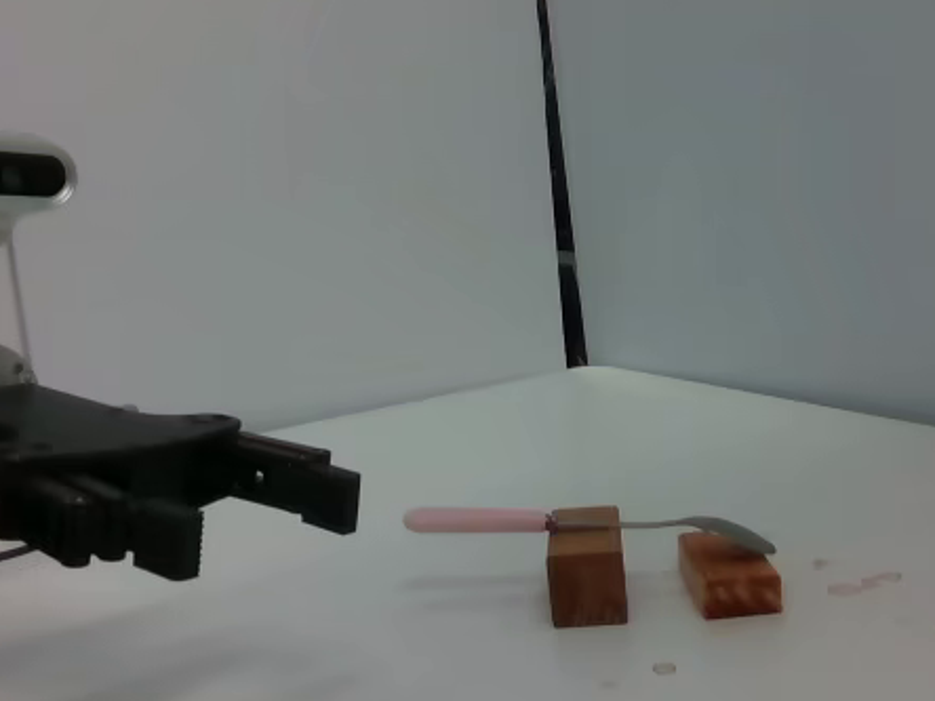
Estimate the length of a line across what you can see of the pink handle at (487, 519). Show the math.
Actual size ≈ 6.1 cm
Endpoints: (405, 519), (546, 519)
Size in the image = 546 − 405 = 141 px
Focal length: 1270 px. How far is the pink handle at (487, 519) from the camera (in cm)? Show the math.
Depth = focal length × actual size / size in the image = 1270 × 6.1 / 141 = 54.9 cm
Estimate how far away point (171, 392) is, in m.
0.890
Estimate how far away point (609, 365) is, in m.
1.036
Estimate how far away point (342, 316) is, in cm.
94.3
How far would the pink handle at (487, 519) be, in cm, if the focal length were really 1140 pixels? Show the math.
Depth = focal length × actual size / size in the image = 1140 × 6.1 / 141 = 49.3 cm
